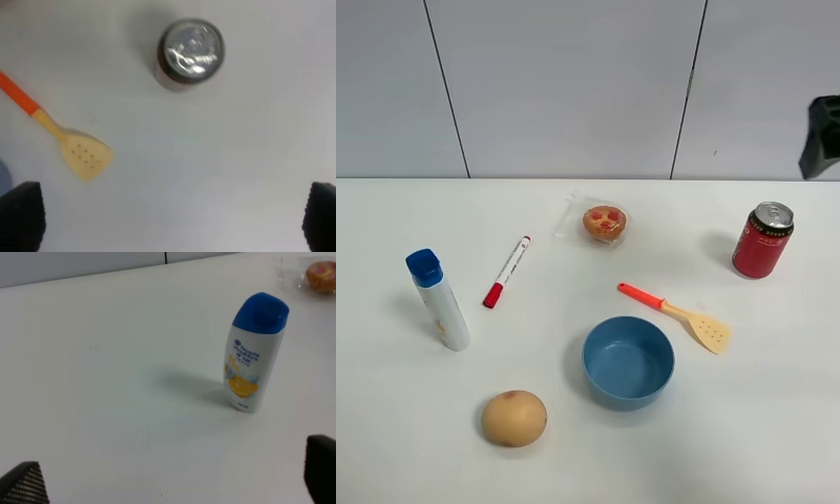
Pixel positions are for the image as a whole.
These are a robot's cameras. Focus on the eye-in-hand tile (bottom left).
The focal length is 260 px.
What width must the gripper clear to close on the blue-capped white bottle at [254, 352] in inches?
2.3
Tell me how far into the scene the blue-capped white bottle at [254, 352] sits, measured from the camera. Give it in inches.
11.7
